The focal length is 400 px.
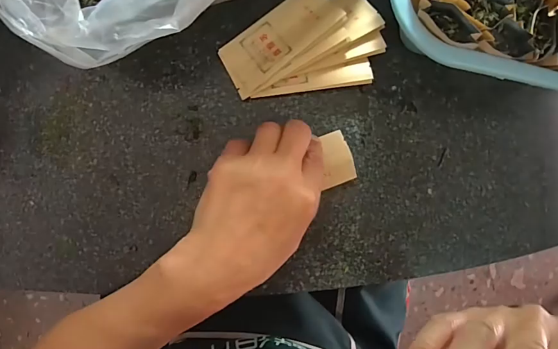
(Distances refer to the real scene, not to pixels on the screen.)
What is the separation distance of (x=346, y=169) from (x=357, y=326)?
0.688 ft

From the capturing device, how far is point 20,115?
328 millimetres

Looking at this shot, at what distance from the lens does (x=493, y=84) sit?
35.0 cm

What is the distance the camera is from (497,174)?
35.4cm

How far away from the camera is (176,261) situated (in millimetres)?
245

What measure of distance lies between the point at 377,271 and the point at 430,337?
0.196 m

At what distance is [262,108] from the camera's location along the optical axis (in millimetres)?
342

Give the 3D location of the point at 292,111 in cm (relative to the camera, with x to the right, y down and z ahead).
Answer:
(1.3, -5.5, 34.4)

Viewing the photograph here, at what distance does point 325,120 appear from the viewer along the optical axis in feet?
1.130

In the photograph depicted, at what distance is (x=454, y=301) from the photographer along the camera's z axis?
1114 millimetres

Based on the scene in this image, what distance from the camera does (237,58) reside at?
1.107ft

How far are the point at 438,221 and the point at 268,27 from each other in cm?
23.6

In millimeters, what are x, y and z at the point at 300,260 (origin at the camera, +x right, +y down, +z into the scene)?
(21, 75, 342)

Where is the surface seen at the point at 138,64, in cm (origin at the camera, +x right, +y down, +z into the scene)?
(-12.7, -10.2, 33.6)

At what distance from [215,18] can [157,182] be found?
6.27 inches

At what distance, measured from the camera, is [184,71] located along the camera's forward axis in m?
0.338
